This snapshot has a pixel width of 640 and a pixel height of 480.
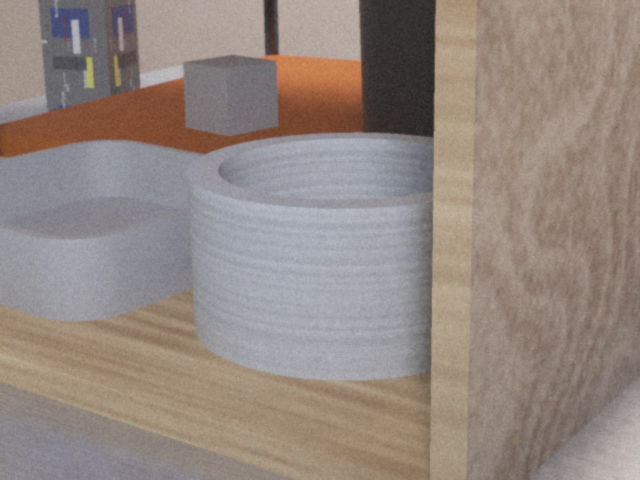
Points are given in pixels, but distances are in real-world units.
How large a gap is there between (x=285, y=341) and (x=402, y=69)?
0.755 ft

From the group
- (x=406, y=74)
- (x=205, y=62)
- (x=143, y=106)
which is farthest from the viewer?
(x=143, y=106)

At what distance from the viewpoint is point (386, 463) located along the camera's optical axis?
0.916 feet

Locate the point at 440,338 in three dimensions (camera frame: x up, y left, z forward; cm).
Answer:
(-2.1, -2.6, 25.6)

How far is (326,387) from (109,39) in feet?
1.50

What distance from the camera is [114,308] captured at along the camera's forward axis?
0.37m

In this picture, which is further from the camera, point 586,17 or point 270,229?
point 270,229

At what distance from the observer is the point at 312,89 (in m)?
0.73

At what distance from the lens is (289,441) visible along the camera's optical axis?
0.29 meters

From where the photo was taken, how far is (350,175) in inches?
15.55

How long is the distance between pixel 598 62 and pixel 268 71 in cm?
34.5

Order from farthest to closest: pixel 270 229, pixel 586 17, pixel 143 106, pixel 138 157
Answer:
pixel 143 106, pixel 138 157, pixel 270 229, pixel 586 17

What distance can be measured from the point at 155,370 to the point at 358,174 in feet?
0.34

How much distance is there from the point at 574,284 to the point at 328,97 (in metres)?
0.42

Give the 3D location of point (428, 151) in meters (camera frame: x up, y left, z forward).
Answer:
(0.028, -0.034, 0.382)

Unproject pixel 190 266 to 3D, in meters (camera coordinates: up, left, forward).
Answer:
(-0.009, 0.042, 0.396)

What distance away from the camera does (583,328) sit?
30.4 cm

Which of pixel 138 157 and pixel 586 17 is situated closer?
pixel 586 17

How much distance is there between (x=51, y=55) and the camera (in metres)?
0.74

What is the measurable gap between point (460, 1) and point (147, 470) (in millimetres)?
139

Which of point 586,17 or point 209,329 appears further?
point 209,329

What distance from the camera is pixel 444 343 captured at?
0.26 m

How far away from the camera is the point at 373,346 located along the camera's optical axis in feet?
1.06
